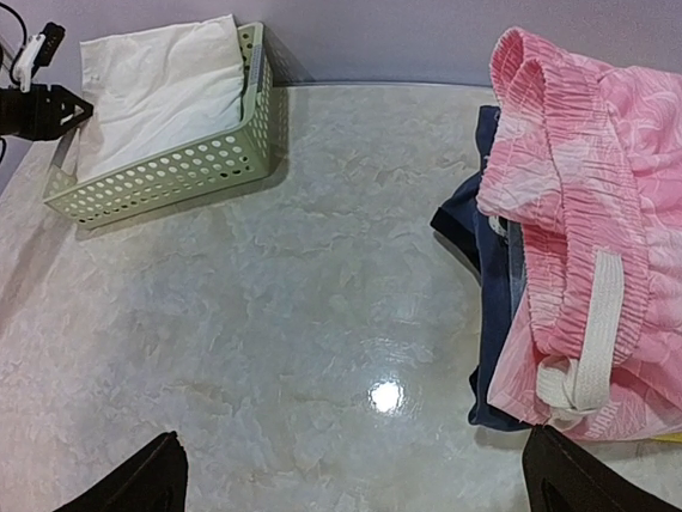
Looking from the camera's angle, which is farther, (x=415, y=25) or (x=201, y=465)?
(x=415, y=25)

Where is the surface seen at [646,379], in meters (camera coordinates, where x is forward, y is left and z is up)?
(0.144, -0.139, -0.057)

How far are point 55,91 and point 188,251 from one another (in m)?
0.26

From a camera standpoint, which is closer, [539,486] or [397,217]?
[539,486]

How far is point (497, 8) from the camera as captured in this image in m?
0.35

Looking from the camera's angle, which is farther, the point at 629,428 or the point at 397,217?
the point at 397,217

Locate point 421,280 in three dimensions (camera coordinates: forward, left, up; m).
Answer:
(0.332, -0.066, -0.020)

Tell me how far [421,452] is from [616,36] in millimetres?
444

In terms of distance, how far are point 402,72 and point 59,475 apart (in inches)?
23.73

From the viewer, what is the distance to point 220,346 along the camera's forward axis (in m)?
0.34

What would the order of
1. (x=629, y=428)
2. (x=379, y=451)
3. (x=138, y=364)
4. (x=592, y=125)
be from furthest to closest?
(x=138, y=364) → (x=379, y=451) → (x=592, y=125) → (x=629, y=428)

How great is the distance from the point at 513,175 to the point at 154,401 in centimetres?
34.0

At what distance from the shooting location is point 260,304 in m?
0.35

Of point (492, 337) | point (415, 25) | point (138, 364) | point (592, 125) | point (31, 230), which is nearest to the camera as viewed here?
point (592, 125)

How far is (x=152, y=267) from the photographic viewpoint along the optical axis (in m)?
0.40

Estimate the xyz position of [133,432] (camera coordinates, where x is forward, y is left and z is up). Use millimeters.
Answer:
(320, 192, -163)

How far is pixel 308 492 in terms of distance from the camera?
270mm

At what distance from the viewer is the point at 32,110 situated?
363 mm

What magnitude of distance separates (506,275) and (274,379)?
197mm

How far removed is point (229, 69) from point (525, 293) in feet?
1.49

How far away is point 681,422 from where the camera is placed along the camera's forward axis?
0.478 feet

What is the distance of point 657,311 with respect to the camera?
0.13 meters

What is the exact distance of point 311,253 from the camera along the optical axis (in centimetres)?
36.8
